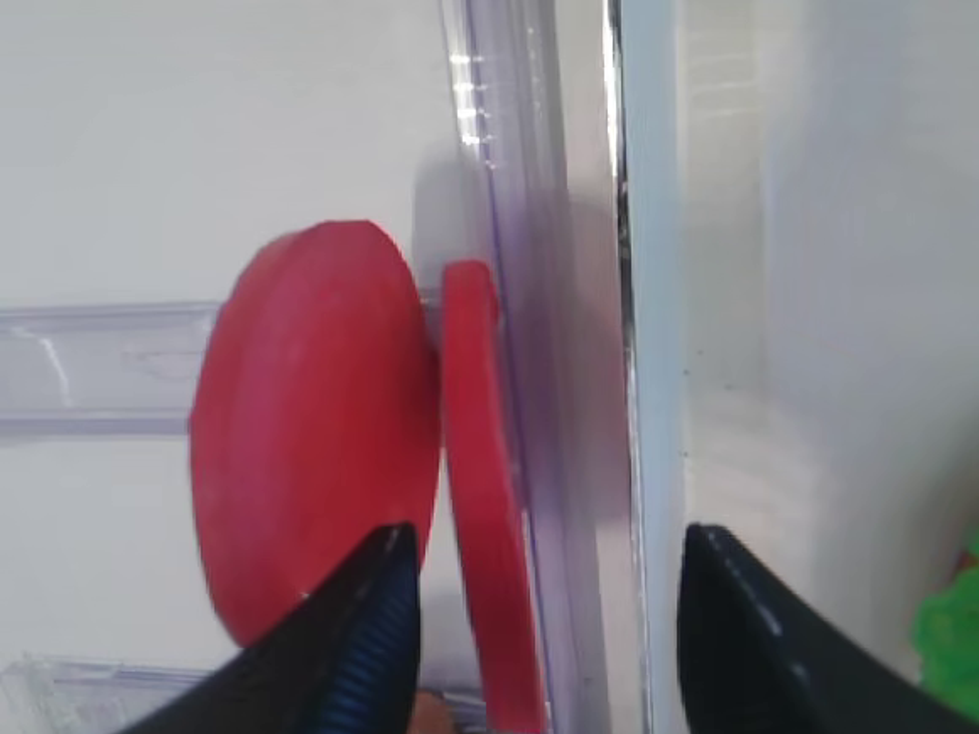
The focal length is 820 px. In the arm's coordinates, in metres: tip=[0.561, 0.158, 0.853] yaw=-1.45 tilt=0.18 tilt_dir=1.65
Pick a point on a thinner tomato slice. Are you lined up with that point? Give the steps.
Thinner tomato slice: pixel (490, 555)
Where the gripper would land: (549, 558)
Error right in the picture ≈ -0.008 m
Error up in the picture ≈ 0.002 m
Picture right, in the arm's axes = (cos(yaw), sin(yaw)) = (cos(-1.45), sin(-1.45)) = (0.121, -0.993)
Picture up, in the arm's axes = (-sin(yaw), cos(yaw)) = (0.993, 0.121)
Move = error right · picture right + error up · picture up = -0.008 · (0.121, -0.993) + 0.002 · (0.993, 0.121) = (0.001, 0.008) m
New position = tip + move = (0.561, 0.158) + (0.001, 0.008) = (0.562, 0.166) m
Length of the move = √(0.001² + 0.008²) = 0.008 m
Lined up (within 0.02 m)? 0.008 < 0.02, so yes
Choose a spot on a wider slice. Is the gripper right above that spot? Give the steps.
Wider slice: pixel (314, 456)
Where the gripper would land: (549, 558)
Error right in the picture ≈ -0.038 m
Error up in the picture ≈ 0.011 m
Picture right, in the arm's axes = (cos(yaw), sin(yaw)) = (cos(-1.45), sin(-1.45)) = (0.121, -0.993)
Picture up, in the arm's axes = (-sin(yaw), cos(yaw)) = (0.993, 0.121)
Move = error right · picture right + error up · picture up = -0.038 · (0.121, -0.993) + 0.011 · (0.993, 0.121) = (0.006, 0.039) m
New position = tip + move = (0.561, 0.158) + (0.006, 0.039) = (0.567, 0.197) m
Length of the move = √(0.006² + 0.039²) = 0.039 m
Lined up (within 0.02 m)? 0.039 ≥ 0.02, so no
